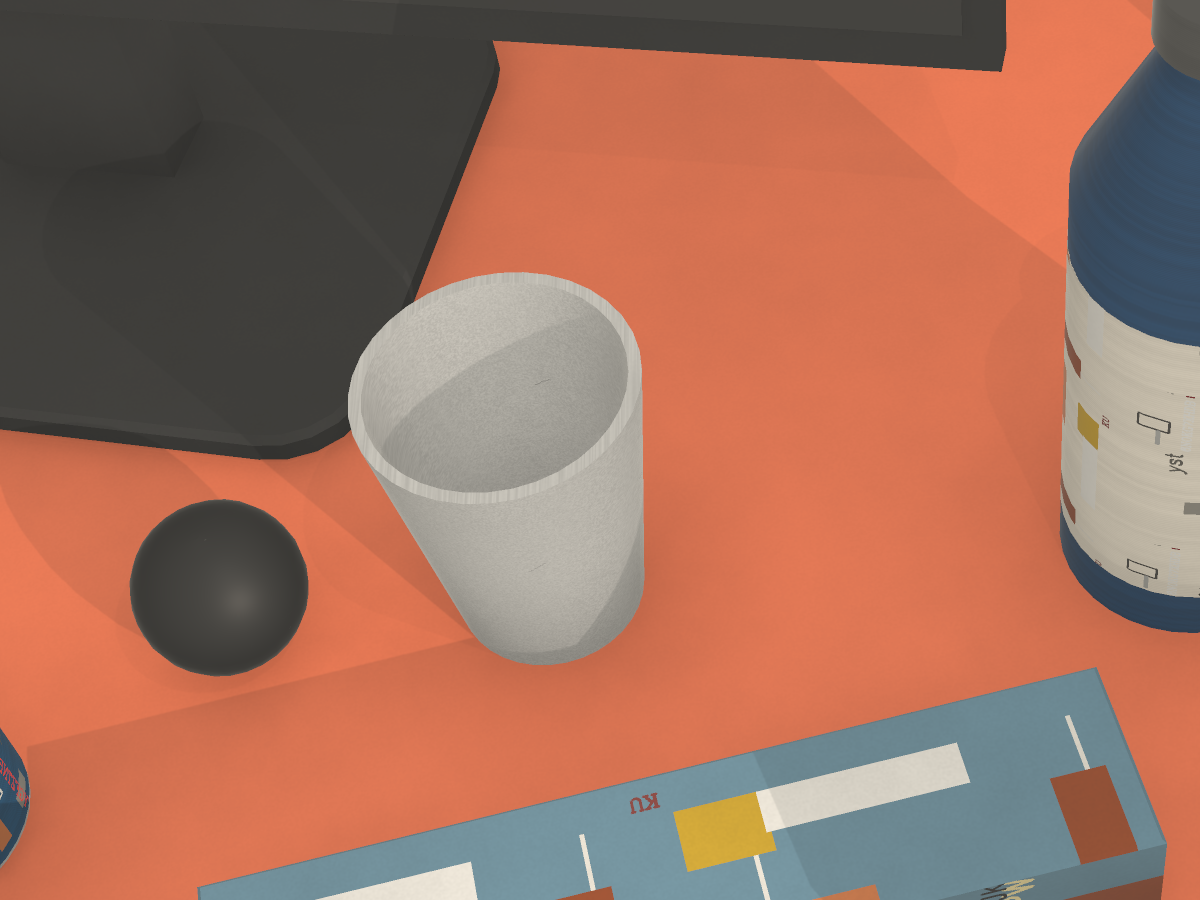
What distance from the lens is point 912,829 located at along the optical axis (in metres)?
0.455

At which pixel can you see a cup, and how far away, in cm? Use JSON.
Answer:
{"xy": [510, 423], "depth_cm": 53.9}

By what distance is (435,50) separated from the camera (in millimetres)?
666

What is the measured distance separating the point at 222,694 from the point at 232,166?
17.6 cm

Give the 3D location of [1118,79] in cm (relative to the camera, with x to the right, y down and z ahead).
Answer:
(14.7, -10.5, 63.1)

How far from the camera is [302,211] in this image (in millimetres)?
632

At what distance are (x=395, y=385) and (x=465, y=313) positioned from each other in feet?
0.076

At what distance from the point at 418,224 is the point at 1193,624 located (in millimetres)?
240

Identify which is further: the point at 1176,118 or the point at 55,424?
the point at 55,424

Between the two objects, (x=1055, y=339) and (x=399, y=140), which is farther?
(x=399, y=140)

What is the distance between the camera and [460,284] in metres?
0.510

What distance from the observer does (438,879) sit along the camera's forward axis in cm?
46.3

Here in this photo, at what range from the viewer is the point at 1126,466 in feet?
1.571

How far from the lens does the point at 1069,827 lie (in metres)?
0.450

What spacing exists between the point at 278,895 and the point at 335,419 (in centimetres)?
15.6

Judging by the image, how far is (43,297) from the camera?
627mm

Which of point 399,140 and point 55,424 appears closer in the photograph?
point 55,424

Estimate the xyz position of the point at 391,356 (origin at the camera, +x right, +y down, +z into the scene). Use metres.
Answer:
(-0.047, -0.021, 0.506)
